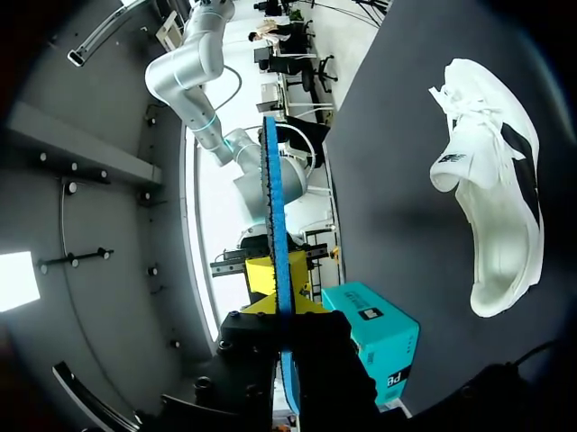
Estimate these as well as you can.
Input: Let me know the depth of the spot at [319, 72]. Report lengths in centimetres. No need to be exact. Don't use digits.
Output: Two hundred thirty-one centimetres.
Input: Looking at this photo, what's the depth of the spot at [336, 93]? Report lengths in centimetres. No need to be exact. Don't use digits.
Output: Two hundred twenty-nine centimetres.
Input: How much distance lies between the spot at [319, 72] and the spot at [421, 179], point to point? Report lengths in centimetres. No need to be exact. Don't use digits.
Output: Three hundred five centimetres.
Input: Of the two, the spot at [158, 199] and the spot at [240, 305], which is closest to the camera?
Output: The spot at [158, 199].
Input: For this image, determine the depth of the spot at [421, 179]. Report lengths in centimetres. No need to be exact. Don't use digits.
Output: Thirty centimetres.
